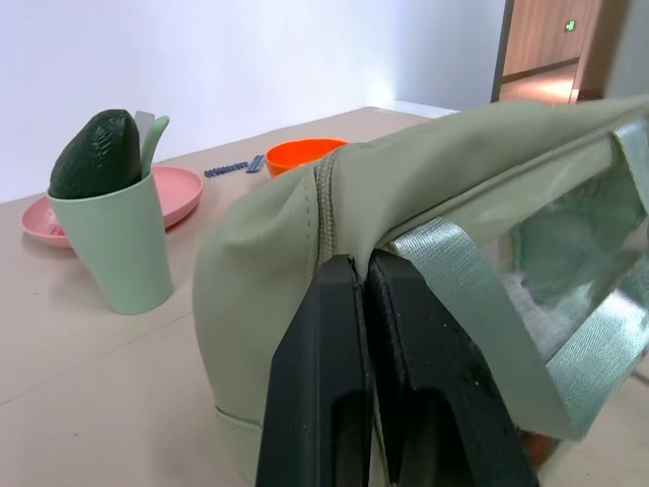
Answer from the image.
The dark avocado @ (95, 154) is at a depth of 26.4 cm.
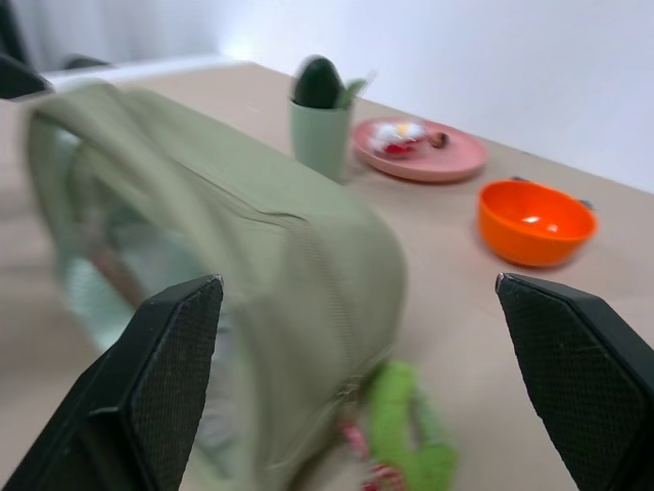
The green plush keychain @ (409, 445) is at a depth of 23.3 cm.
